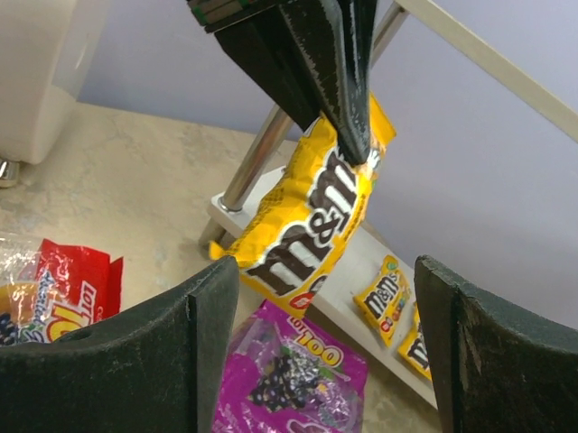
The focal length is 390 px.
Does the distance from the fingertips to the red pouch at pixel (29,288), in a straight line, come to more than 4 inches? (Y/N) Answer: Y.
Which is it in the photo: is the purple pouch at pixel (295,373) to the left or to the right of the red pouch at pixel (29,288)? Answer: right
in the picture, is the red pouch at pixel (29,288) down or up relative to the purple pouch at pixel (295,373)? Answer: up
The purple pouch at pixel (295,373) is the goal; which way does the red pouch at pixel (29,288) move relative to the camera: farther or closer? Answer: farther
